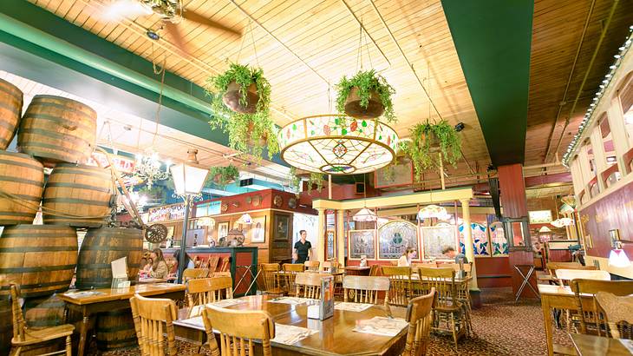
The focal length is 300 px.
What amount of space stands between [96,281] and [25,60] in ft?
9.63

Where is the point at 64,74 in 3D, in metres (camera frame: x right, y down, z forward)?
(-3.42, -1.41, 4.11)

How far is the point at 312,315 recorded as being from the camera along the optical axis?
221 centimetres

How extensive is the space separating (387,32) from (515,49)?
5.06ft

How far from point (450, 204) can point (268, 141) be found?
8.29m

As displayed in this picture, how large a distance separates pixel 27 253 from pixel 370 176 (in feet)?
30.9

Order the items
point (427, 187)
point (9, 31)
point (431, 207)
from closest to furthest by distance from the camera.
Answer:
point (9, 31), point (431, 207), point (427, 187)

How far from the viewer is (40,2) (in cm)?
363

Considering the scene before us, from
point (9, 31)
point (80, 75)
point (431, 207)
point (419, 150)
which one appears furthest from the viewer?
point (431, 207)

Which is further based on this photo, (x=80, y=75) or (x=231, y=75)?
(x=80, y=75)

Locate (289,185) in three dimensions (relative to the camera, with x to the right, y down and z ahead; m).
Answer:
(-1.05, 0.28, 11.64)

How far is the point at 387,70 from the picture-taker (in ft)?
16.2

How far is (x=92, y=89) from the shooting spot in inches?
176

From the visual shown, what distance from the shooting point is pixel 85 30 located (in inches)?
162

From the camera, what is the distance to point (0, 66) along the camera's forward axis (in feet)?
12.9

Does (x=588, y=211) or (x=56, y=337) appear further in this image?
(x=588, y=211)

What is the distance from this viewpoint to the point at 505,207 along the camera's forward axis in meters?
8.45

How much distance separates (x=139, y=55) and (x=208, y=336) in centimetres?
464

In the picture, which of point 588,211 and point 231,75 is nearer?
point 231,75

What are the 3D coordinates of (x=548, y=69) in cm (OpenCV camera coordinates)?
(382, -179, 499)

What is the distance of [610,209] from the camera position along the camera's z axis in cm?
477

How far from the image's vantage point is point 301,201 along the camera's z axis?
11.7 metres

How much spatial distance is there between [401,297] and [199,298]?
3045 millimetres
